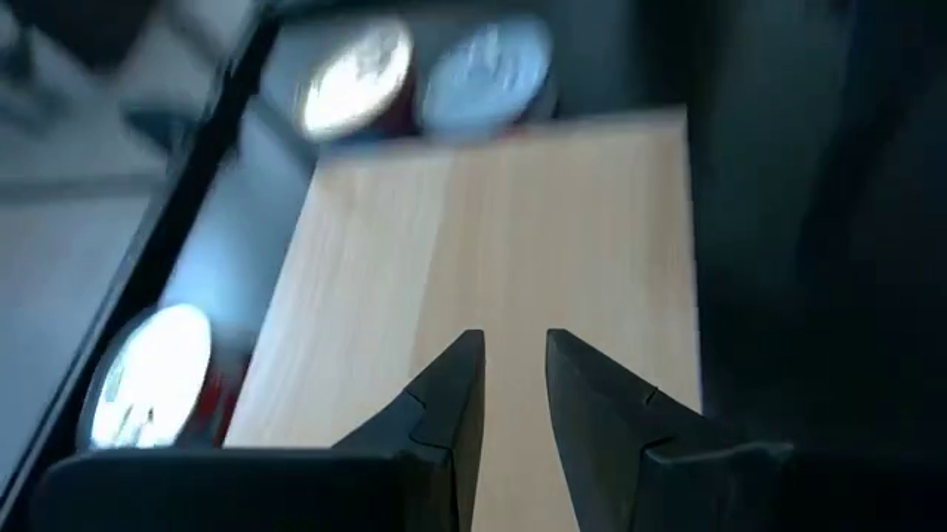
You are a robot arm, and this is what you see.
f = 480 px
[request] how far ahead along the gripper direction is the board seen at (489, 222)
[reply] 12.5cm
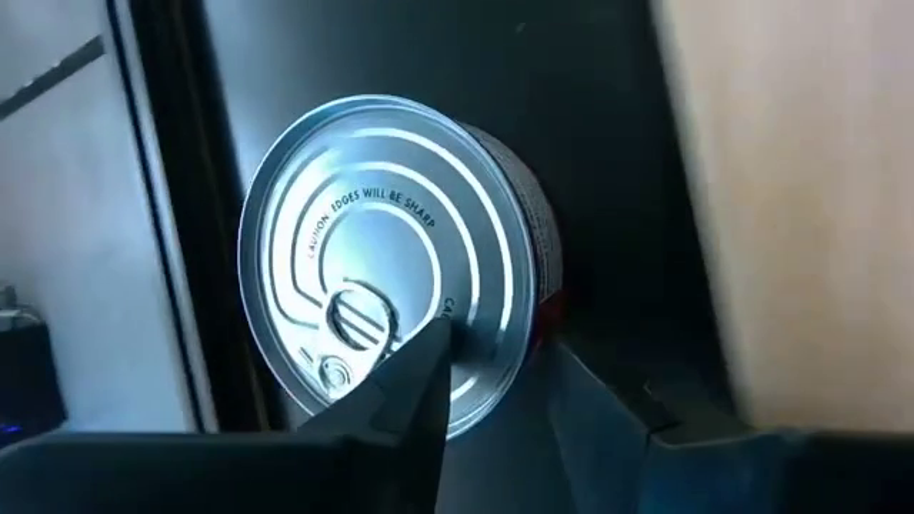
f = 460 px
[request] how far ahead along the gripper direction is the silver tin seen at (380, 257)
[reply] 0.8cm
